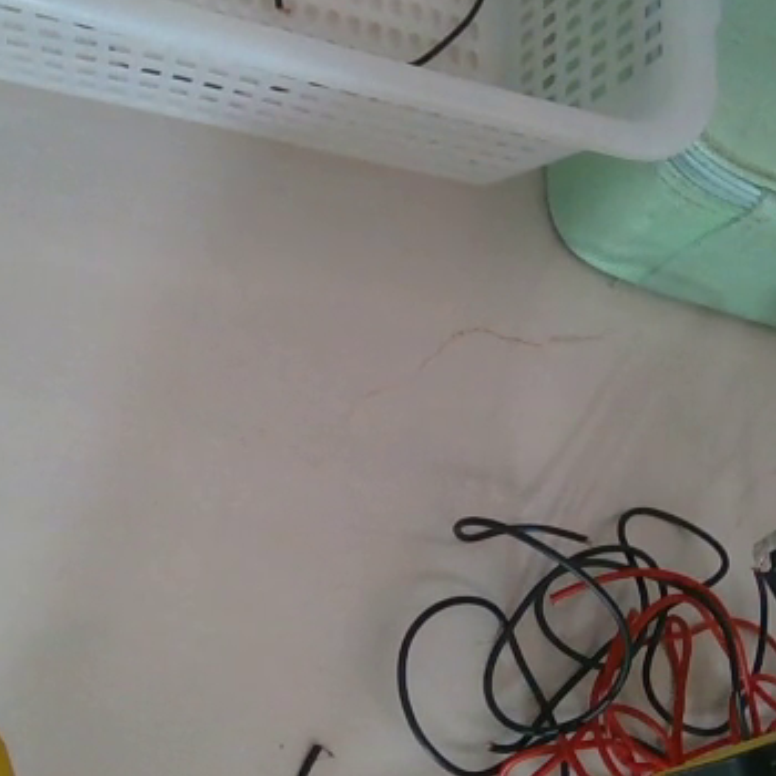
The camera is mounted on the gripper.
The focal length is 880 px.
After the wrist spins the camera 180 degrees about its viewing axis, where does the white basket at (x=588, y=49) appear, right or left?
left
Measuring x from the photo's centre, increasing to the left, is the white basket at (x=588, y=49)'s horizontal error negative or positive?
negative
